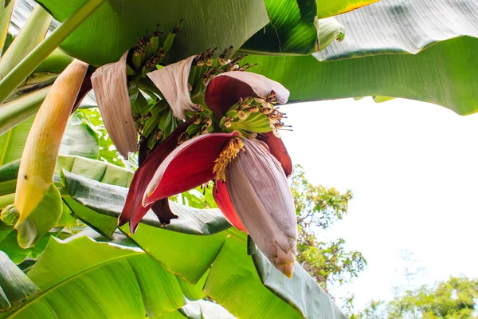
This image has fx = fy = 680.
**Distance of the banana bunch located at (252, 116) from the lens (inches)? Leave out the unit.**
47.7

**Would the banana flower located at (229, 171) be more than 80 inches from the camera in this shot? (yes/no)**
no

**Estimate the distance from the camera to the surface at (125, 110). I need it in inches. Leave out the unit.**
43.6

